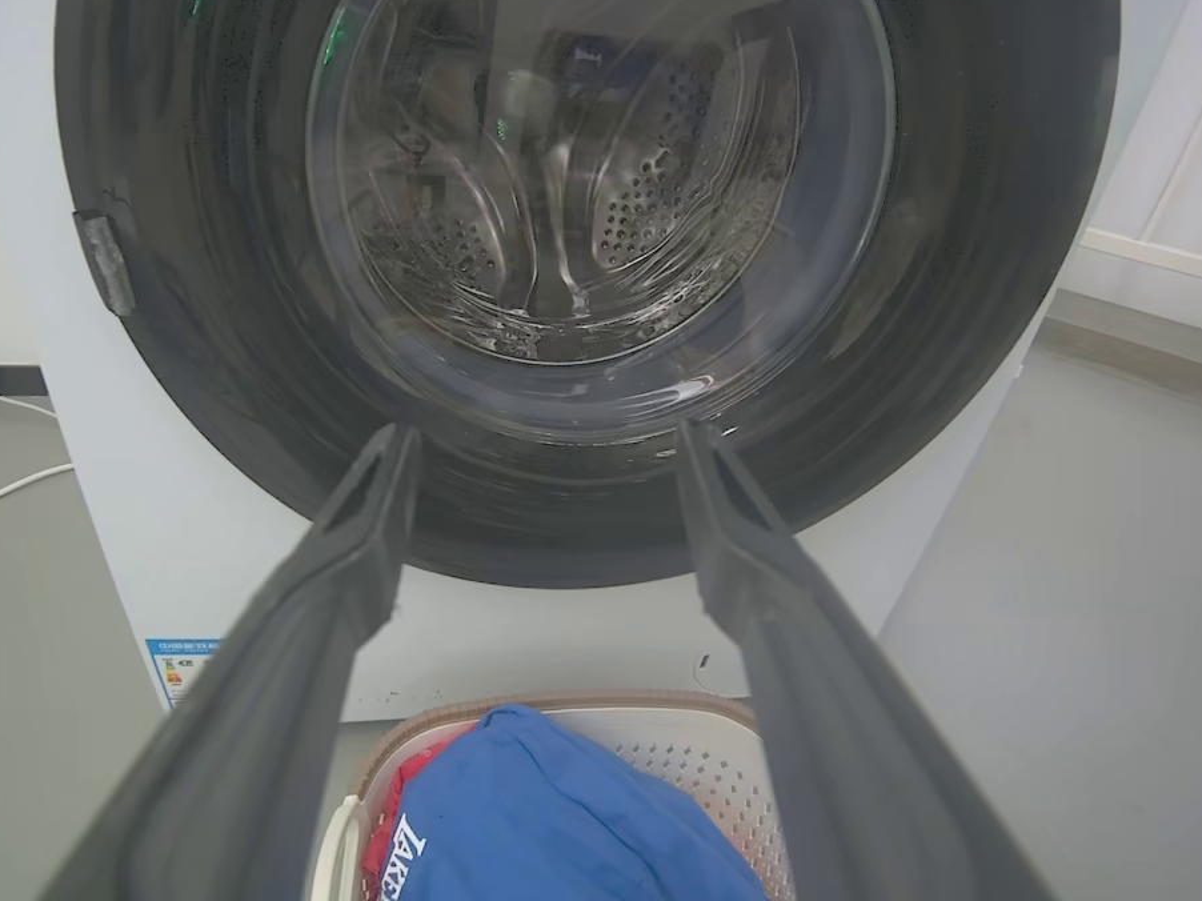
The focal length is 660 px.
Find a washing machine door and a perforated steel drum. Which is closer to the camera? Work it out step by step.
Washing machine door: pixel (976, 207), depth ≈ 33.8 cm
Perforated steel drum: pixel (642, 207), depth ≈ 39.8 cm
Compare the depths: 33.8 < 39.8
Answer: washing machine door
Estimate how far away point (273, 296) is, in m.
0.34
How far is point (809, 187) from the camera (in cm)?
38.9
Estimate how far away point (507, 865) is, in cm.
38.7
